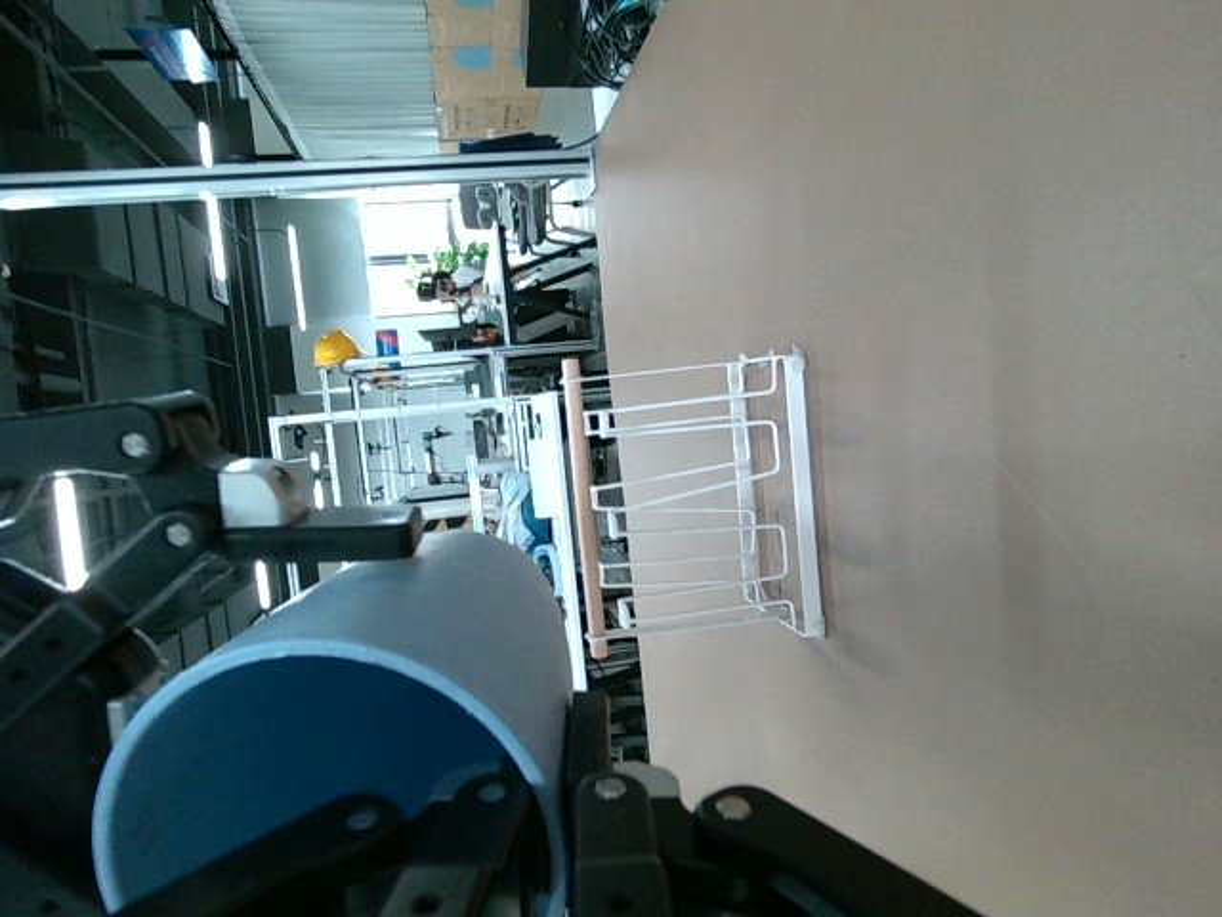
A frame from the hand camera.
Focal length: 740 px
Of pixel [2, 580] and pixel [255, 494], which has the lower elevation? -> pixel [255, 494]
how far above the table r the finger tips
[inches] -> 10.0 inches
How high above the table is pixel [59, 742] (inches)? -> 14.6 inches
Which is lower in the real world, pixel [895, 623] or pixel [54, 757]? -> pixel [895, 623]
